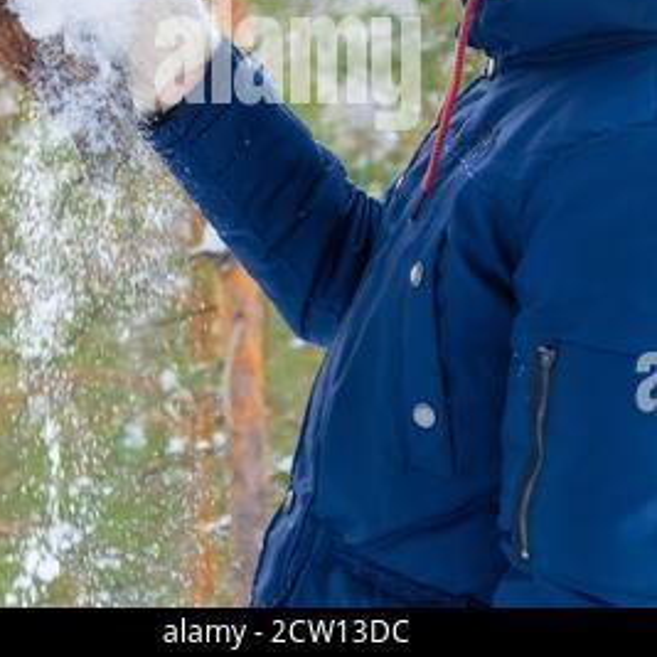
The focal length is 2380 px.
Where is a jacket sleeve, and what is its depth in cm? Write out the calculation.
Pixel: (271, 193)
Edge pixels: (203, 84), (345, 308)
Size in the image = sqrt((345 - 203)^2 + (308 - 84)^2) = 265 px
True size ≈ 23.3 cm
Distance from the camera = focal length * true size / size in the image = 2380 * 23.3 / 265 = 209.3 cm
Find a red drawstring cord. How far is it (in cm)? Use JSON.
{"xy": [449, 97], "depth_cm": 196.8}
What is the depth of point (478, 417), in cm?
179.4
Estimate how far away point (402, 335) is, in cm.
183.1
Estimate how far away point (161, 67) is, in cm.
205.7
